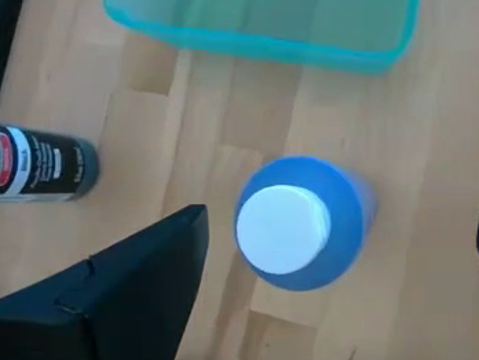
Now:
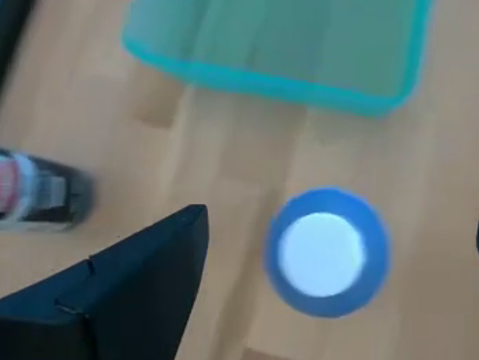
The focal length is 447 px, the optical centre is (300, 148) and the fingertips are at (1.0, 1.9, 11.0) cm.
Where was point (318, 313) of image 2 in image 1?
[296, 288]
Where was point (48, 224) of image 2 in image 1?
[51, 195]
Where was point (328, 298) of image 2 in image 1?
[292, 275]
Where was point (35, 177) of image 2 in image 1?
[30, 151]
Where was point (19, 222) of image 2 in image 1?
[20, 195]
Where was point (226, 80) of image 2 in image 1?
[218, 44]
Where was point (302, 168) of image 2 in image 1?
[301, 130]
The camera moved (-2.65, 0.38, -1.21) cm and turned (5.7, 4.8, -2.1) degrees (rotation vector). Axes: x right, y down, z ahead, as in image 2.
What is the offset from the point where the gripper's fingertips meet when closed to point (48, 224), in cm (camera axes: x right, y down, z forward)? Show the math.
In image 1: (51, 195)
Lens distortion: small
Without the rotation = (51, 195) rotated by (-5.7, -4.8, 2.1) degrees = (-7, 234)
Disparity in x = -7 − 48 = -55 px
Pixels from centre = -7 − 300 = -307 px
Depth = (focal length × move right − pixels from centre × move ahead) ÷ disparity = (447 × (-2.65) − (-307) × (-1.21)) ÷ (-55) = (-1184.55 − 371.47) ÷ (-55) = -1556.02 ÷ (-55) = 28.3 cm
Right of the camera = (x − centre x) × depth ÷ focal length = (48 − 300) × 28.3 ÷ 447 = -16.0 cm
Down from the camera = (y − centre y) × depth ÷ focal length = (224 − 148) × 28.3 ÷ 447 = 4.8 cm
Offset = (right, down, depth) − fingertips = (-16.0, 4.8, 28.3) − (1.0, 1.9, 11.0) = (-17.0, 2.9, 17.3) cm
Between the fingers? no
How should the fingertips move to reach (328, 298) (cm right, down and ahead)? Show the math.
In image 1: (292, 275)
Lens distortion: small
Without the rotation = (292, 275) rotated by (-5.7, -4.8, 2.1) degrees = (248, 324)
Disparity in x = 248 − 328 = -80 px
Pixels from centre = 248 − 300 = -52 px
Depth = (focal length × move right − pixels from centre × move ahead) ÷ disparity = (447 × (-2.65) − (-52) × (-1.21)) ÷ (-80) = (-1184.55 − 62.92) ÷ (-80) = -1247.47 ÷ (-80) = 15.6 cm
Right of the camera = (x − centre x) × depth ÷ focal length = (328 − 300) × 15.6 ÷ 447 = 1.0 cm
Down from the camera = (y − centre y) × depth ÷ focal length = (298 − 148) × 15.6 ÷ 447 = 5.2 cm
Offset = (right, down, depth) − fingertips = (1.0, 5.2, 15.6) − (1.0, 1.9, 11.0) = (0.0, 3.3, 4.6) cm
Between the fingers? no
